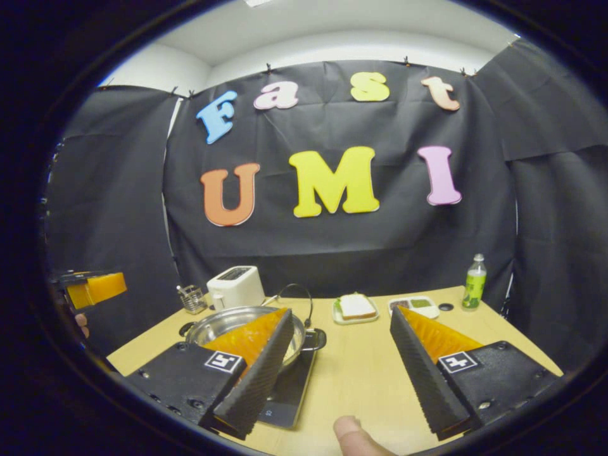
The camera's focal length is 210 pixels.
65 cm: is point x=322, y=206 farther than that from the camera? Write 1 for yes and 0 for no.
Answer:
1
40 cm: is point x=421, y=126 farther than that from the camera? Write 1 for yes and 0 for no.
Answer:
1
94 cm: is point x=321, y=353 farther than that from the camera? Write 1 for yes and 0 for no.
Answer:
0
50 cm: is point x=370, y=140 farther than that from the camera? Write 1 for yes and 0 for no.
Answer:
1
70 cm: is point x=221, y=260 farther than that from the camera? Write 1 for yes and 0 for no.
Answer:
1
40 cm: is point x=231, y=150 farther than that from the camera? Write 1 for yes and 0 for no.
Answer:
1
